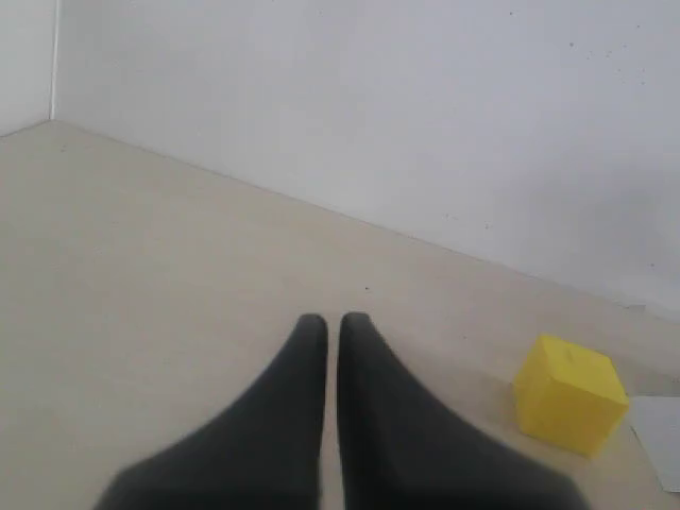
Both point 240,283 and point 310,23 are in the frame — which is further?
point 310,23

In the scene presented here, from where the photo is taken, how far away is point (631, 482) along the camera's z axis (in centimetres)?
41.1

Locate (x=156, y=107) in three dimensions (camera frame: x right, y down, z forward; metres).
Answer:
(-0.237, -0.161, 0.686)

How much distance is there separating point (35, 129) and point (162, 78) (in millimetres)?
175

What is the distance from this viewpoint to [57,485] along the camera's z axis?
28.4 centimetres

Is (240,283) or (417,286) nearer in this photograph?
(240,283)

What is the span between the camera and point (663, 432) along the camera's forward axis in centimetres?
46.9

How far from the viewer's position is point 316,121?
65.8 centimetres

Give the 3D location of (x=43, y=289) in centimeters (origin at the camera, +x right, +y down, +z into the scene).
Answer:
(-23.3, 4.6, 41.6)

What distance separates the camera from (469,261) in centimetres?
68.7

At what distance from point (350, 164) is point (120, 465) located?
0.456m

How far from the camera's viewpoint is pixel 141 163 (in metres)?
0.675

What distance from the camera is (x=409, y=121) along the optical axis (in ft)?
2.095

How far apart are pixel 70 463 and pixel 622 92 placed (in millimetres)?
618

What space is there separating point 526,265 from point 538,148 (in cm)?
15.9

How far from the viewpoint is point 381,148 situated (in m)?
0.659

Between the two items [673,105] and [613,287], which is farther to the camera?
[613,287]

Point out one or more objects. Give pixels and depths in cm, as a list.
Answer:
- yellow cube (568,394): 40.0 cm
- wall (425,128): 63.9 cm
